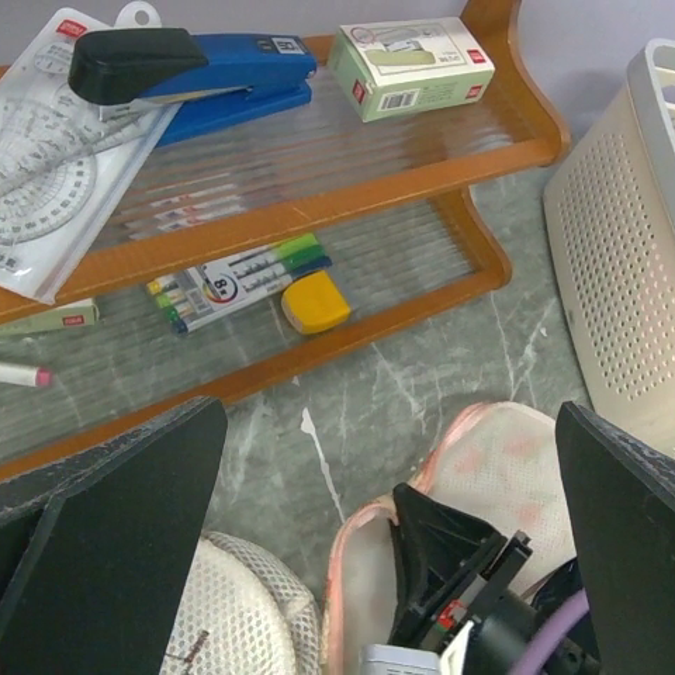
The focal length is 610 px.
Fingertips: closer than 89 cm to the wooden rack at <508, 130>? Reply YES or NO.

YES

